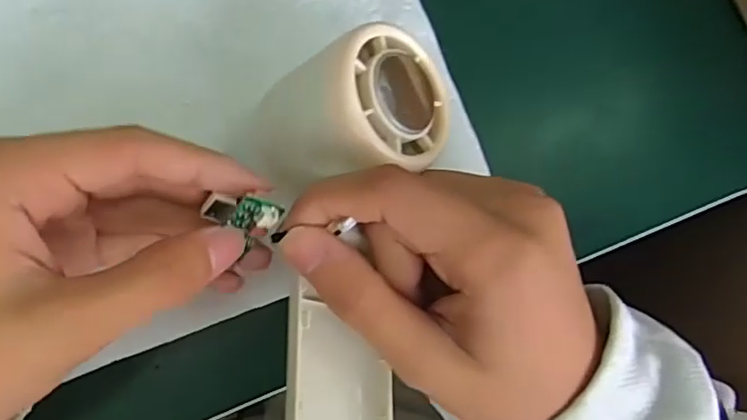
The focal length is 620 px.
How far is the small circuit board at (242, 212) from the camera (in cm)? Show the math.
Edge pixels: (203, 203), (282, 220)
Real size ~ 2.7 cm
Size in the image = sqrt((282 - 203)**2 + (220 - 203)**2) = 81 px
Depth = focal length * real size / size in the image = 620 * 2.7 / 81 = 20.7 cm
